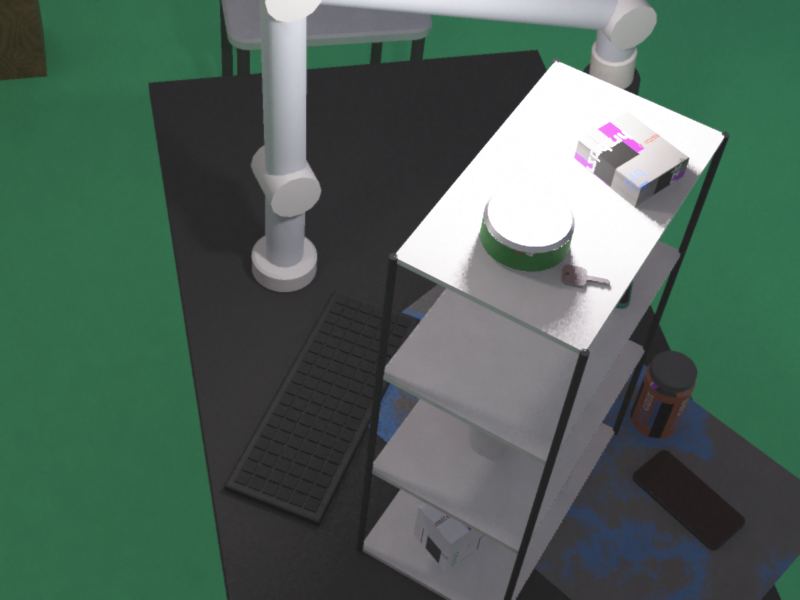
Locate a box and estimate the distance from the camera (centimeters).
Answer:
(631,158), 125.3 centimeters

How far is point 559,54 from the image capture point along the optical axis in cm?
347.1

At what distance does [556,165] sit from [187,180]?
857 mm

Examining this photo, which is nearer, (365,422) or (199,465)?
(365,422)

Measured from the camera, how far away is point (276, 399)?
1.719 m

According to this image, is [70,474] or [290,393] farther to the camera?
[70,474]

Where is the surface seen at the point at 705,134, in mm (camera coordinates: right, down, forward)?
(313, -169, 1324)

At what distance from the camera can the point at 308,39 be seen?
2.721 m

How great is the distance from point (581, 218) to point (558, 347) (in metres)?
0.181

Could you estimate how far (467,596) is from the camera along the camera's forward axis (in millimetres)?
1566

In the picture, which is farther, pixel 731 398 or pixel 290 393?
pixel 731 398

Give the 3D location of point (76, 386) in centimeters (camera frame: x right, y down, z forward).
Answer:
(-66.5, 17.8, 266.1)

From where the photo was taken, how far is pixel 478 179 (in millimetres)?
1256

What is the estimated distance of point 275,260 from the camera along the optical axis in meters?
1.835

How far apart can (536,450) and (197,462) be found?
1409 mm

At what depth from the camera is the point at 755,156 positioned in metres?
3.275

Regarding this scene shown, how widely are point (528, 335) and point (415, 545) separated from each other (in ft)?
1.230

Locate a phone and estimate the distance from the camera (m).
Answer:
(689, 499), 1.678 m

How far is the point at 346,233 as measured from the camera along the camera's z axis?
1.941 m
